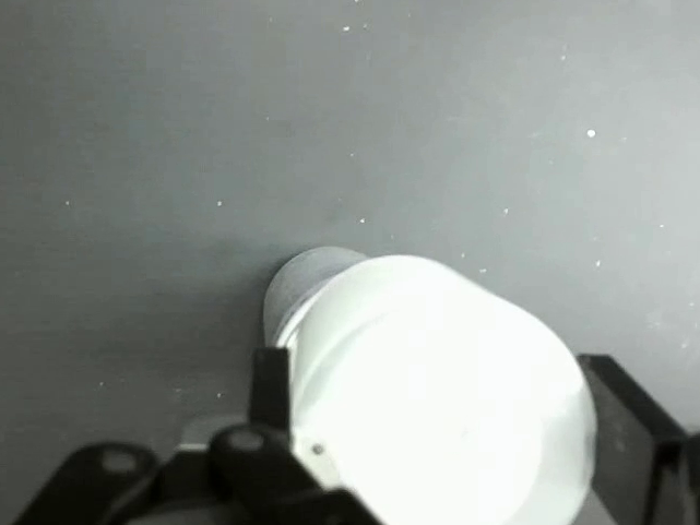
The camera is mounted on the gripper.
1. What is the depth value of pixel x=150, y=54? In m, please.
0.355 metres
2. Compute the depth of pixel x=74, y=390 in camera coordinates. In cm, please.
36.2 centimetres
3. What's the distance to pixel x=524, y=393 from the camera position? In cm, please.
16.9 centimetres
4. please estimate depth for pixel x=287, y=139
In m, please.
0.366 metres
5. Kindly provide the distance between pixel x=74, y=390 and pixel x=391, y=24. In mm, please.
221 millimetres
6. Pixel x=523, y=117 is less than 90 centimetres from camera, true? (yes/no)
yes
